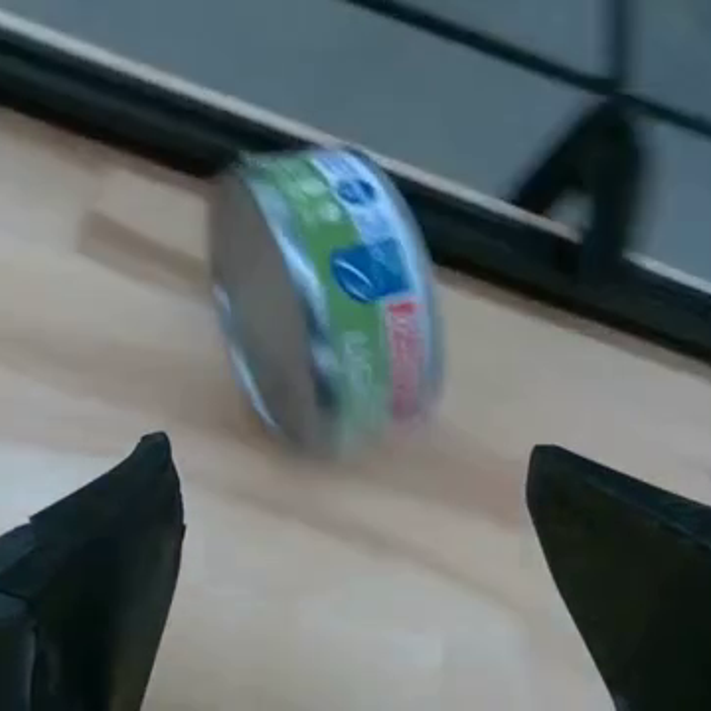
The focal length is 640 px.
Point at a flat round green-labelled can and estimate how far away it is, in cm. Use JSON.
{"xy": [328, 297], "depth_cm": 14.6}
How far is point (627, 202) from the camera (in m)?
0.240
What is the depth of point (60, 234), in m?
0.223
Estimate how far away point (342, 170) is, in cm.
16.0
